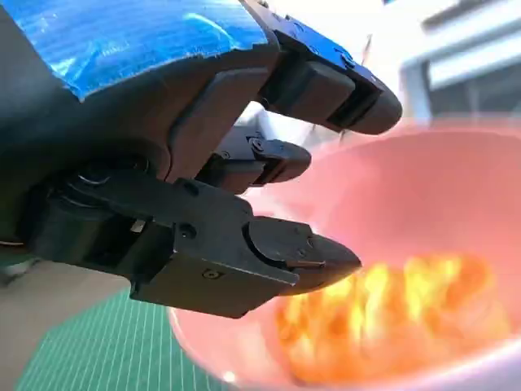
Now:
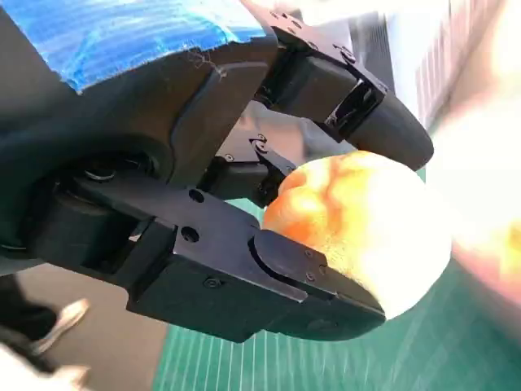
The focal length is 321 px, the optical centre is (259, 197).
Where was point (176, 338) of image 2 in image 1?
out of view
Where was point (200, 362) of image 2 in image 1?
out of view
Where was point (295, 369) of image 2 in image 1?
out of view
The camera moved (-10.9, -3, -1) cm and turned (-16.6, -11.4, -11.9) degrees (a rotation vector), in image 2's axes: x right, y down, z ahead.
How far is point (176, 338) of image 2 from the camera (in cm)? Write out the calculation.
Same point in image 1: out of view, so can't triangulate
Depth ≈ 30.0 cm
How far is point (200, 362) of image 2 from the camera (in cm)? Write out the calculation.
Same point in image 1: out of view, so can't triangulate
Depth ≈ 27.2 cm
